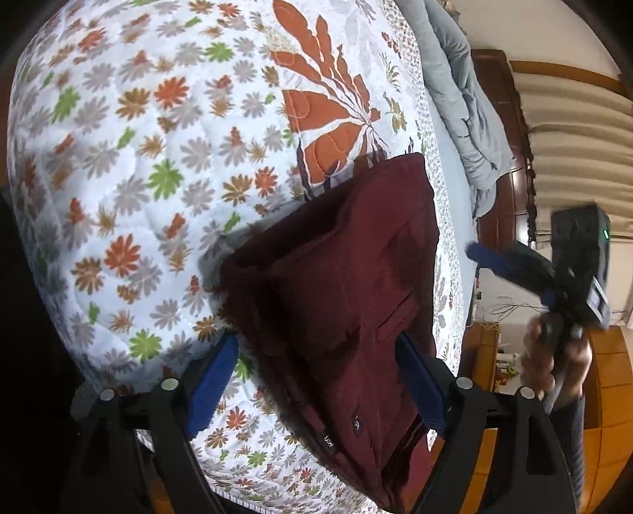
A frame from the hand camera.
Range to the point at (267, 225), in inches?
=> Approx. 4.4 inches
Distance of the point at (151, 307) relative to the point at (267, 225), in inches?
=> Approx. 2.5 inches
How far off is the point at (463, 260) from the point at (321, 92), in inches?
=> Approx. 36.4 inches
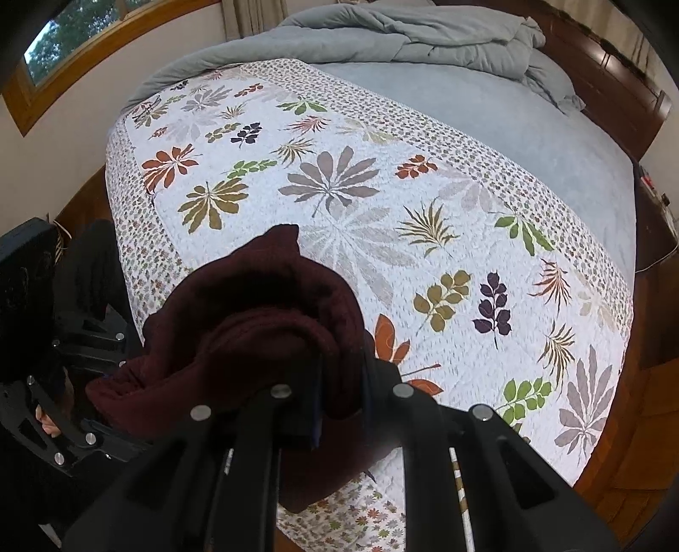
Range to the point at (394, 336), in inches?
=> Approx. 12.2 inches
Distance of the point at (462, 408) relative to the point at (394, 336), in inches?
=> Approx. 5.0 inches
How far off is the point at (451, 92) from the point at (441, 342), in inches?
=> Approx. 31.0 inches
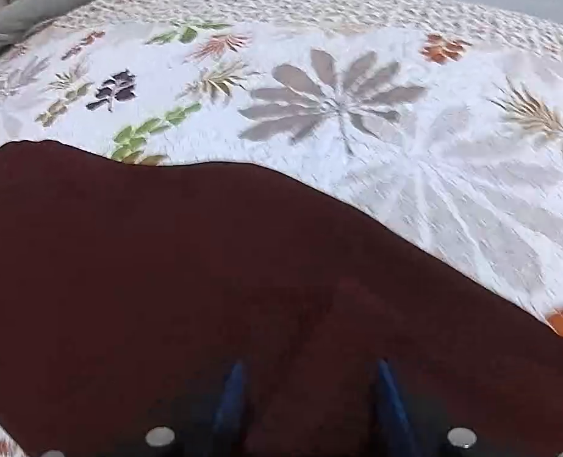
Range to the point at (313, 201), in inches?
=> Approx. 8.7 inches
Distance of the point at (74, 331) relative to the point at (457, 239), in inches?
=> Approx. 9.4 inches
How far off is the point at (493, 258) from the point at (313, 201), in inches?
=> Approx. 4.5 inches
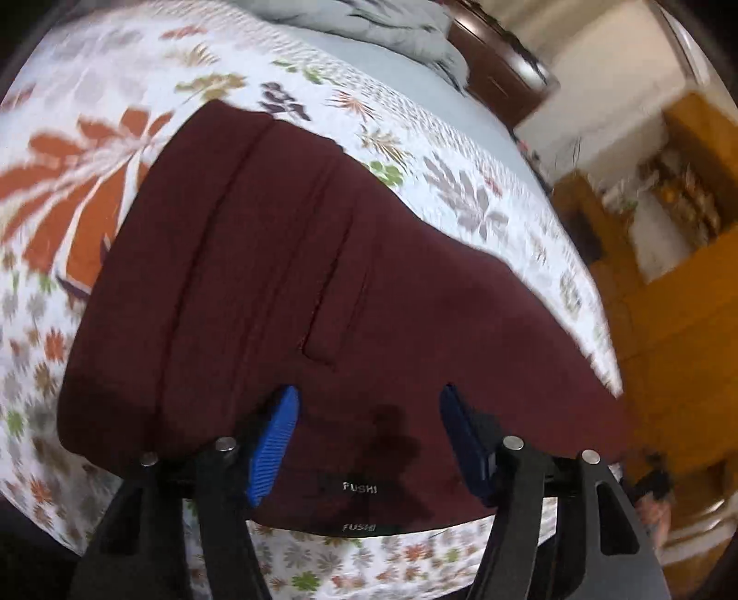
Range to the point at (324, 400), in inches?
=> Approx. 4.6 inches
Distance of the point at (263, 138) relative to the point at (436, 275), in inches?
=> Approx. 5.1 inches
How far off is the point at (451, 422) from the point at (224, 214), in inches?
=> Approx. 4.8 inches
